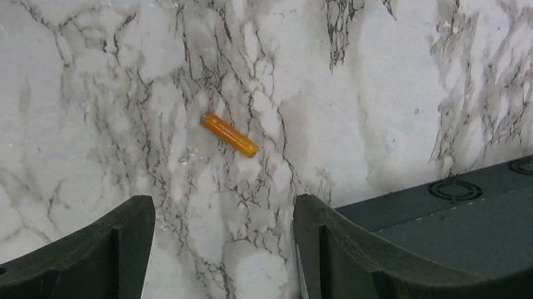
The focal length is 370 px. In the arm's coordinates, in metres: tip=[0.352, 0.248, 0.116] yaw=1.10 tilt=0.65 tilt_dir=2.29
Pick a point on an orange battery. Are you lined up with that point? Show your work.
Orange battery: at (212, 122)
Going straight down, the gripper lands at: (188, 146)
Error right in the picture: about 0.015 m
Error up in the picture: about 0.018 m
Picture right, in the arm's axes = (cos(yaw), sin(yaw)) = (cos(1.10), sin(1.10)) = (0.454, 0.891)
Picture up, in the arm's axes = (-sin(yaw), cos(yaw)) = (-0.891, 0.454)
Move = error right * picture right + error up * picture up = 0.015 * (0.454, 0.891) + 0.018 * (-0.891, 0.454) = (-0.009, 0.022) m
Target = tip + move = (0.352, 0.248) + (-0.009, 0.022) = (0.343, 0.270) m
Distance to move = sqrt((-0.009)^2 + 0.022^2) = 0.024 m
Lined up (within 0.02 m)? 0.024 >= 0.02, so no
